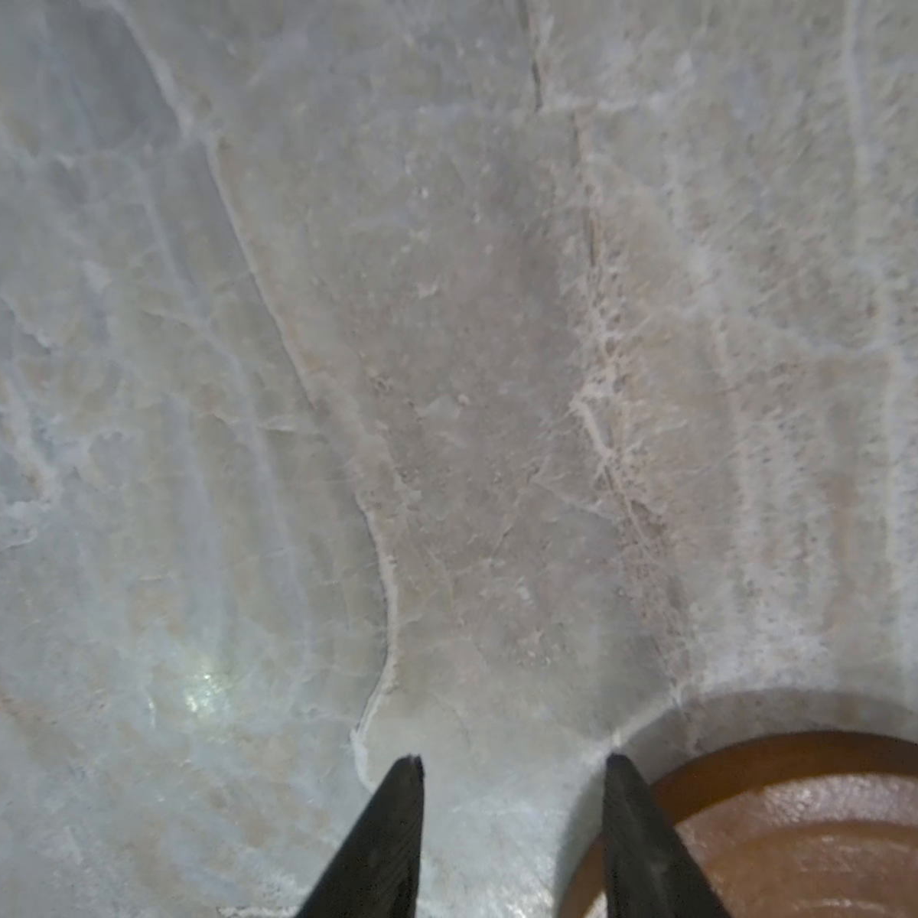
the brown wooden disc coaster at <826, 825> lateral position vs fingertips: 0.057m right.
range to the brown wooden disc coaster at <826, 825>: 0.092m.
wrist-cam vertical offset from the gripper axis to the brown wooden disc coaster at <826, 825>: 0.004m down.
